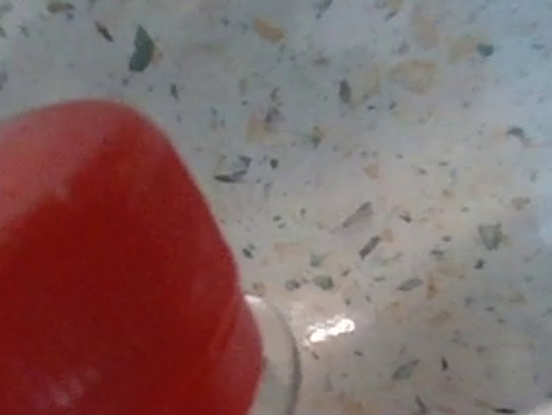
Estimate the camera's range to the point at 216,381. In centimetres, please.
Around 5.4 cm.
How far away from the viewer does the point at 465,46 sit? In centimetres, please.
Its depth is about 8.2 cm.
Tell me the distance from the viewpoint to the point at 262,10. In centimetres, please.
It's about 7.9 cm away.
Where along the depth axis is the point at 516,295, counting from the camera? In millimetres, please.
94 mm.
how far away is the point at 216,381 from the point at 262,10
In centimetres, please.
4.1 cm or so.
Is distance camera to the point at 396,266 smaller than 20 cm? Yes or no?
Yes
